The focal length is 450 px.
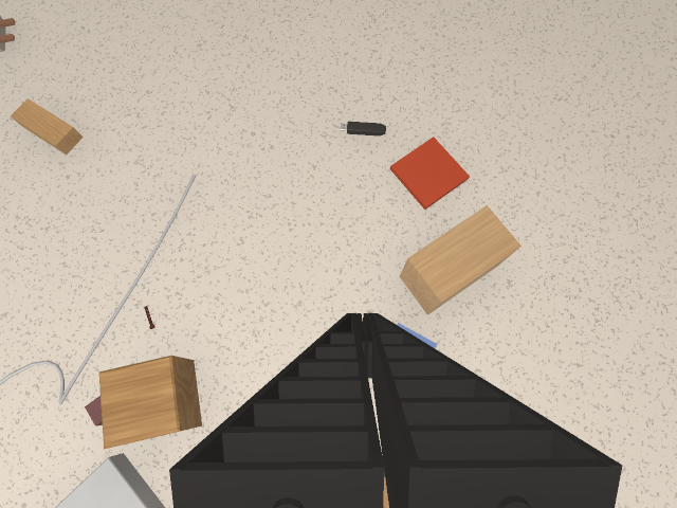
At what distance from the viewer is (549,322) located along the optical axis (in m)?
0.400

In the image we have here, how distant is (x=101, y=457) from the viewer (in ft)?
1.223

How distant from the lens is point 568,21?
49.8 centimetres

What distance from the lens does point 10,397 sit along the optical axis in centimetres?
38.8

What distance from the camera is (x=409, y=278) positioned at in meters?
0.387

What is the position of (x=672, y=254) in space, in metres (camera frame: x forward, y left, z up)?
(0.417, -0.311, 0.000)

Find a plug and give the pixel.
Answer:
[364, 128]

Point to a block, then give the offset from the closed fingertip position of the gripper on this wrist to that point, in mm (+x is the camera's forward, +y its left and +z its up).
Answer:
(458, 259), offset (197, -87, 22)

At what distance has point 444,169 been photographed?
43.9 cm

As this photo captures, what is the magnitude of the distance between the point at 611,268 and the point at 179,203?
16.29 inches

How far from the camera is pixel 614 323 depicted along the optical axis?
0.399m

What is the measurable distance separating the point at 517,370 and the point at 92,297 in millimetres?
388

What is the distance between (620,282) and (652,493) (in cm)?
17.4

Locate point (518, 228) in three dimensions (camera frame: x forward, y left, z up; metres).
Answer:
(0.427, -0.172, 0.025)

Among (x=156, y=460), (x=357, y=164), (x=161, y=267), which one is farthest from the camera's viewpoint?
(x=357, y=164)

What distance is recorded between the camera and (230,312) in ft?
1.336

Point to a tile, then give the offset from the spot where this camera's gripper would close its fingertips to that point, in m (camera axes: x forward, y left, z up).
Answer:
(428, 173), offset (0.279, -0.080, 0.106)

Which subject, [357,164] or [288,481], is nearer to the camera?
[288,481]

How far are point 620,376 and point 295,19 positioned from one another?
0.486 meters

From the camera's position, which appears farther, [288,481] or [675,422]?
[675,422]

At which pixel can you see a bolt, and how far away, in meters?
(149, 318), 0.403 meters
